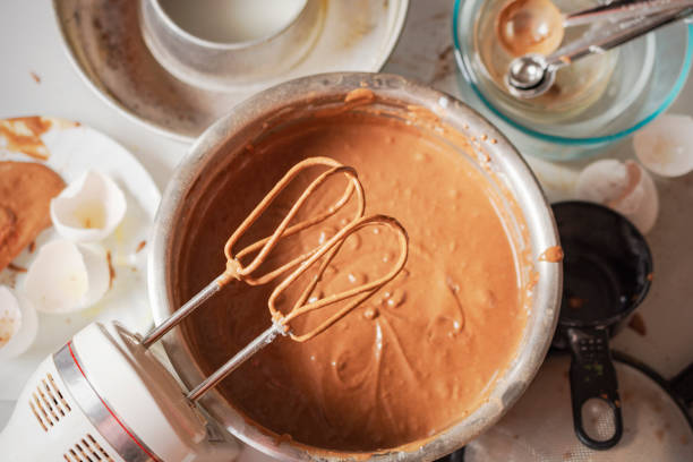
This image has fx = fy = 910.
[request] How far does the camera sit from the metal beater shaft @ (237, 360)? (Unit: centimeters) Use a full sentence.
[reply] The distance from the camera to the metal beater shaft @ (237, 360) is 37.5 centimeters.
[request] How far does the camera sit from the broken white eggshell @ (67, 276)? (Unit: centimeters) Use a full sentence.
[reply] The distance from the camera to the broken white eggshell @ (67, 276) is 47.5 centimeters.
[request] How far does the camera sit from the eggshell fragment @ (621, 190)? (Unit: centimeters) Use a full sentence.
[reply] The distance from the camera to the eggshell fragment @ (621, 190) is 48.9 centimeters.
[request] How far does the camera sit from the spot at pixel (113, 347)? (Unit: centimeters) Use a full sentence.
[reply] The distance from the camera to the spot at pixel (113, 347) is 37.0 centimeters.
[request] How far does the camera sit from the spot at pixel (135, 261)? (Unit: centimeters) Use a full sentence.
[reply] The distance from the camera to the spot at pixel (135, 261) is 48.1 centimeters.
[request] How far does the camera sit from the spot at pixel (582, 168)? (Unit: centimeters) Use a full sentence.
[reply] The distance from the camera to the spot at pixel (582, 168) is 50.0 centimeters.
